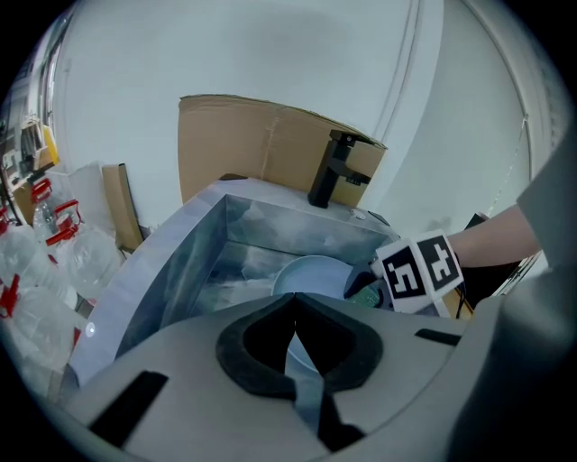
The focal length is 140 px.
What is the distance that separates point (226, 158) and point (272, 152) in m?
0.131

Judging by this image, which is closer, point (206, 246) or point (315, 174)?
point (206, 246)

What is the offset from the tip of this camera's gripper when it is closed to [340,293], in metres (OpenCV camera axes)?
(0.107, 0.092, 0.169)

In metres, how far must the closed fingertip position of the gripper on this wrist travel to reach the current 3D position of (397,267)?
0.114

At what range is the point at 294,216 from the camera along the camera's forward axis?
0.287 m

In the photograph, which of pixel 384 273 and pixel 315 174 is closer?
pixel 384 273

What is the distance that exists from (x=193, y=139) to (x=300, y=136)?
1.001 feet

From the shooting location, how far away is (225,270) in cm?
25.9

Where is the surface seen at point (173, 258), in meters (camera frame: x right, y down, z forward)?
(-0.132, 0.033, 0.126)

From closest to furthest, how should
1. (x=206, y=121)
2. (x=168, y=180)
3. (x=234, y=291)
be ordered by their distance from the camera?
(x=234, y=291), (x=206, y=121), (x=168, y=180)

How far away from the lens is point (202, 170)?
1.154ft

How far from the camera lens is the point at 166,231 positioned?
0.143 meters

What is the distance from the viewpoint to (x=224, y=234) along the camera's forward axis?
0.291 meters

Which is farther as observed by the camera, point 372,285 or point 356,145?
point 356,145

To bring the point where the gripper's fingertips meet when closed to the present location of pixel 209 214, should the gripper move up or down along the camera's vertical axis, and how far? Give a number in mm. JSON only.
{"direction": "up", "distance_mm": 78}

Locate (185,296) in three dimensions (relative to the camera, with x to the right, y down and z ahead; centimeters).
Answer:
(-14.8, 9.6, 15.4)

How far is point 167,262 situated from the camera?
11.5 cm

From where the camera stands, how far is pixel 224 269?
0.259 meters

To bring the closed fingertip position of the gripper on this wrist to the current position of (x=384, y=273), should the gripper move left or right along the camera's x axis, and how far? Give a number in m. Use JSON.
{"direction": "right", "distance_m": 0.112}

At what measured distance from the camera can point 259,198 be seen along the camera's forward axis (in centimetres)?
27.3

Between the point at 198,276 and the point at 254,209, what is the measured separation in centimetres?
16.5

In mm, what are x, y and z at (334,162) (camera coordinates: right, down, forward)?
(83, -124, 232)

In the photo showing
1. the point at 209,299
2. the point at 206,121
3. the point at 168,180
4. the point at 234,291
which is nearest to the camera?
the point at 209,299

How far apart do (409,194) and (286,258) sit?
16.27 inches

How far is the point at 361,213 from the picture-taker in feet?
1.201

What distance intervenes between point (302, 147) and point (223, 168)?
0.752 feet

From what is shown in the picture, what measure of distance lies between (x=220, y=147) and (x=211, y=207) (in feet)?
0.738
